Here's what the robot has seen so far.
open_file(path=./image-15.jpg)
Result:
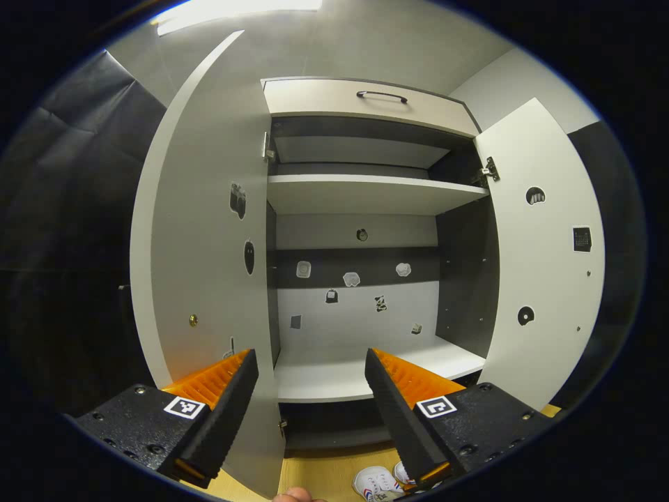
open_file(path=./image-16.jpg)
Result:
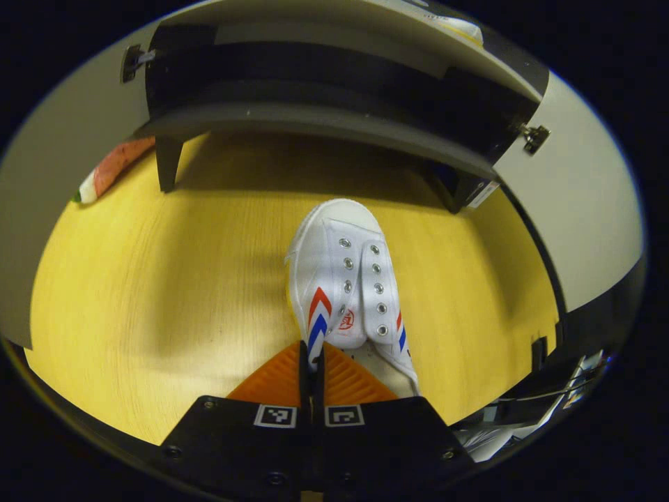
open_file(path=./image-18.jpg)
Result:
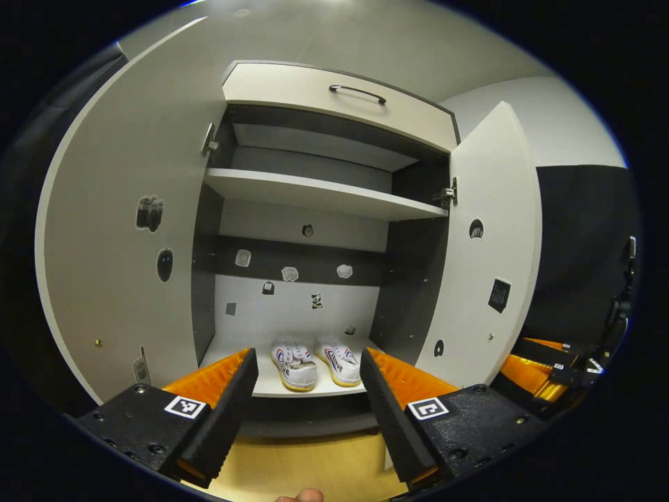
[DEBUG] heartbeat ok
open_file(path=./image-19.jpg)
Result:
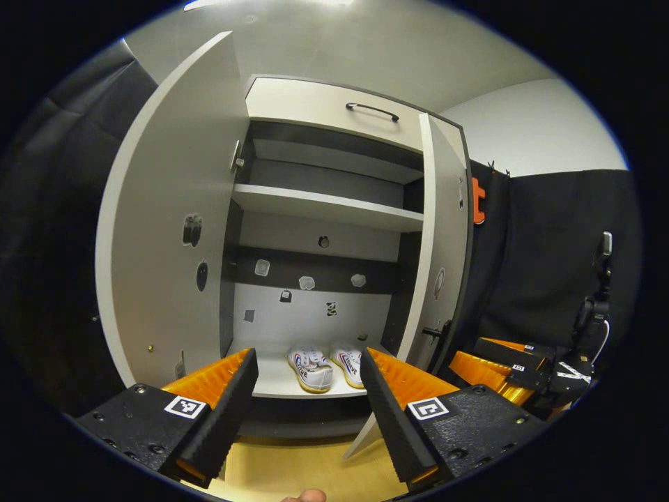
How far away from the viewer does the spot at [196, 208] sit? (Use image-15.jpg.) 0.118 m
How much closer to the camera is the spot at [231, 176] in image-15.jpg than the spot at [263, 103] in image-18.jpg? 0.129 m
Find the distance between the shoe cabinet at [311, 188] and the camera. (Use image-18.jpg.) 0.374 m
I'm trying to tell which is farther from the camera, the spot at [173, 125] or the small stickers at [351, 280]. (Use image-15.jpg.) the small stickers at [351, 280]
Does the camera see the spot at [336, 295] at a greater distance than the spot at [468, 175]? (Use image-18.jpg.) yep
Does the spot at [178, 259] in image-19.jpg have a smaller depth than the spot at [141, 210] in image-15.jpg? nope
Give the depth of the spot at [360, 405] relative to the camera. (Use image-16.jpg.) 0.069 m
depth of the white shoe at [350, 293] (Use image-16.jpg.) 0.151 m
